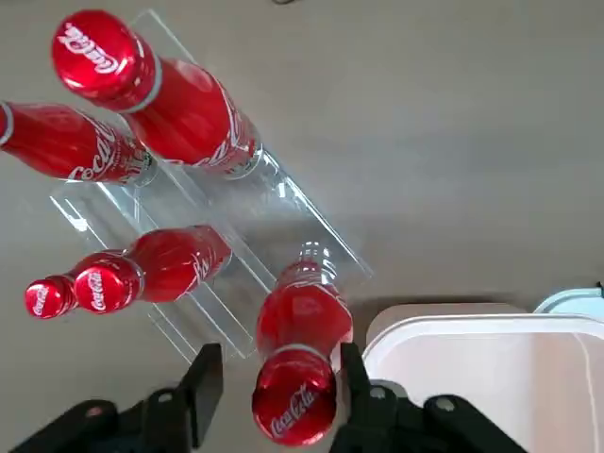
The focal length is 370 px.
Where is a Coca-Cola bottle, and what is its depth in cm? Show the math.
Pixel: (166, 263)
Endpoints: (136, 241), (167, 301)
Size in pixels = √((167 - 136)² + (301 - 241)²) = 68 px
Physical size ≈ 4.4 cm
Depth = focal length × physical size / size in pixels = 370 × 4.4 / 68 = 23.9 cm
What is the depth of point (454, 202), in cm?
43.0
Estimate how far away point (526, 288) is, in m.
0.432
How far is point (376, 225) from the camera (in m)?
0.437
